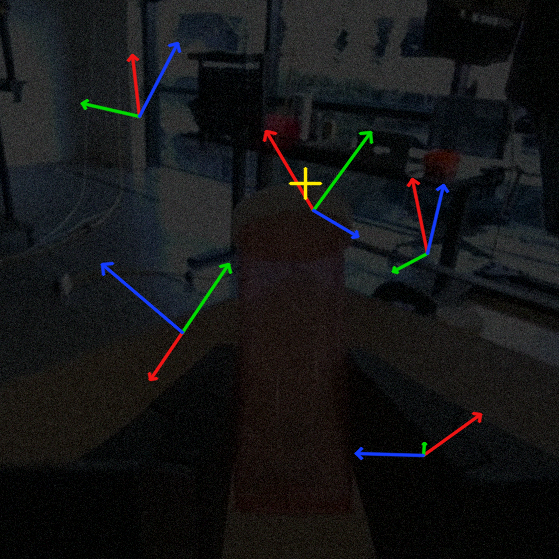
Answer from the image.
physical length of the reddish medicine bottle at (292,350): 6.7 cm.
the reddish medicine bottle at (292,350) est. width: 2.2 cm.
